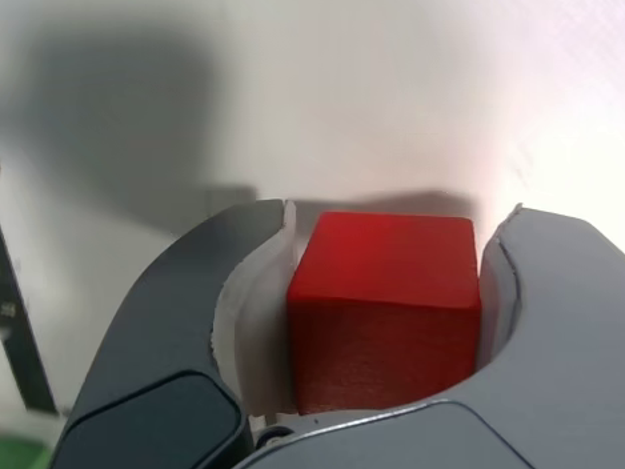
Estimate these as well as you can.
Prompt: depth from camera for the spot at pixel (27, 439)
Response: The spot at pixel (27, 439) sits about 27.8 centimetres away.

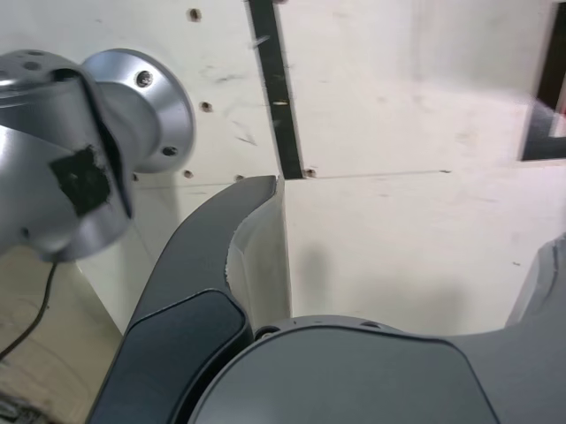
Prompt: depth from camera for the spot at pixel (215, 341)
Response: The spot at pixel (215, 341) sits about 6.5 centimetres away.

